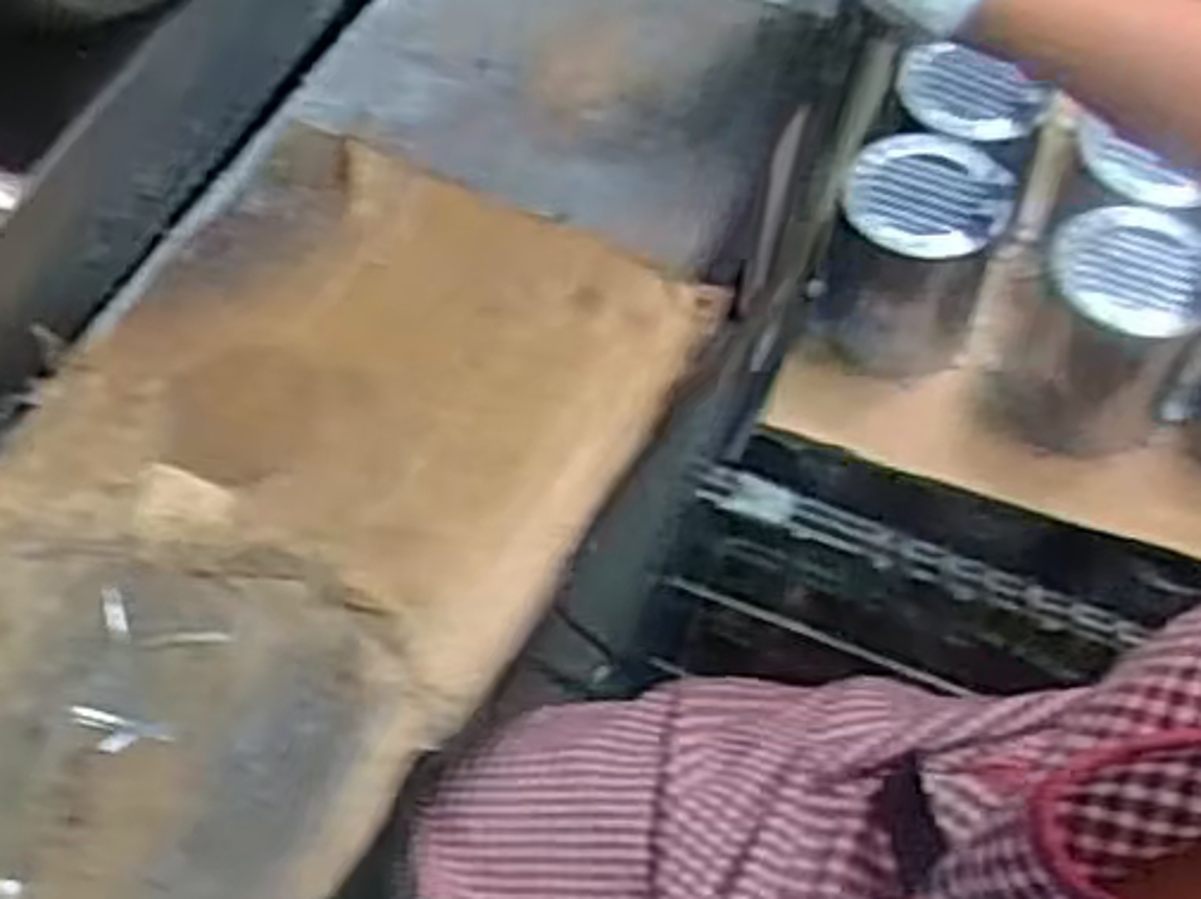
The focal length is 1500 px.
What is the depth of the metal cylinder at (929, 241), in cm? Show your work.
Opposite edges: (949, 138), (866, 372)
Physical size: about 14.0 cm
Size in the image = sqrt((949 - 866)^2 + (372 - 138)^2) = 248 px
Depth = focal length * physical size / size in the image = 1500 * 14.0 / 248 = 84.7 cm
